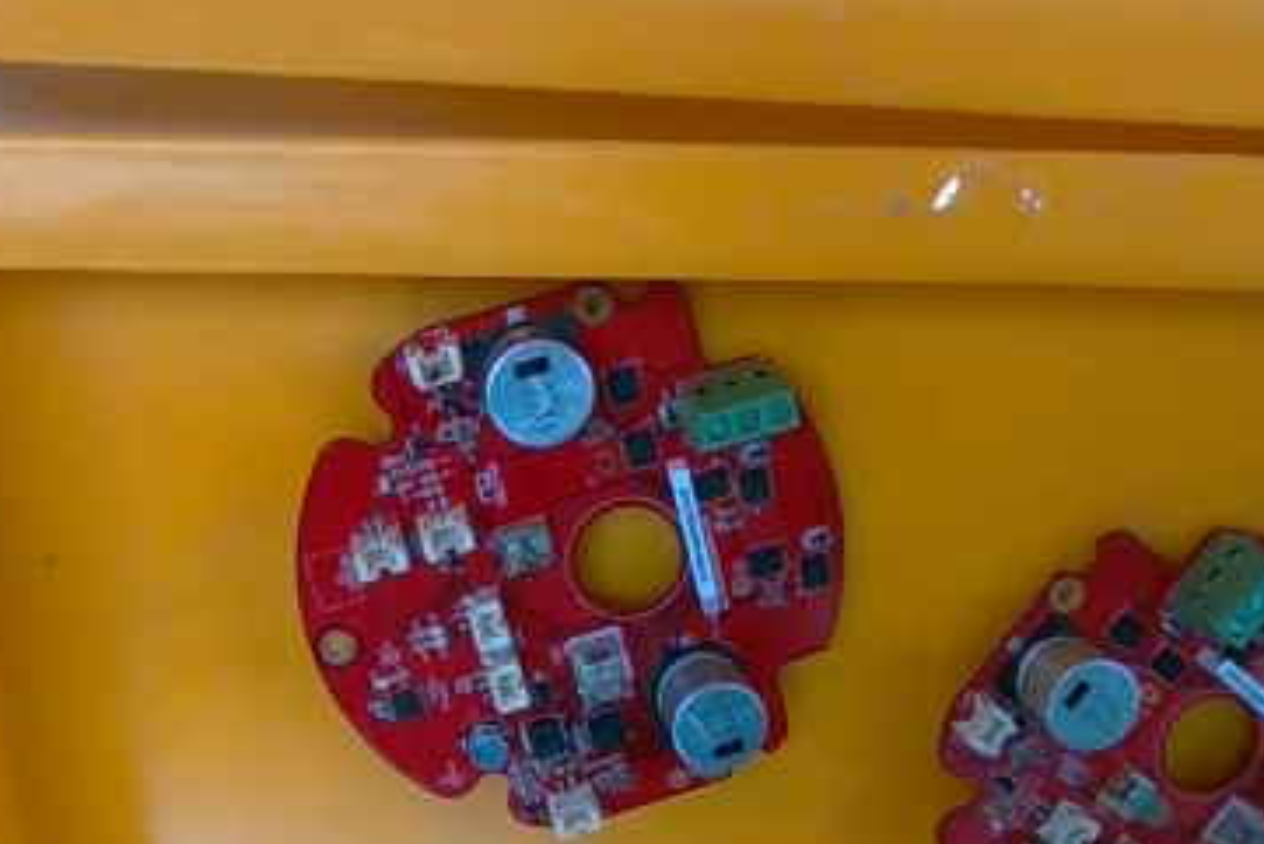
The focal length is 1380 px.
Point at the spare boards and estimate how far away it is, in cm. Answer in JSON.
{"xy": [568, 558], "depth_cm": 22.9}
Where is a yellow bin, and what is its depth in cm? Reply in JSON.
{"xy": [43, 747], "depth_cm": 24.9}
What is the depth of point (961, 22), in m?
0.147
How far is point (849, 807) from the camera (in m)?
0.258
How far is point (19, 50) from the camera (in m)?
0.145
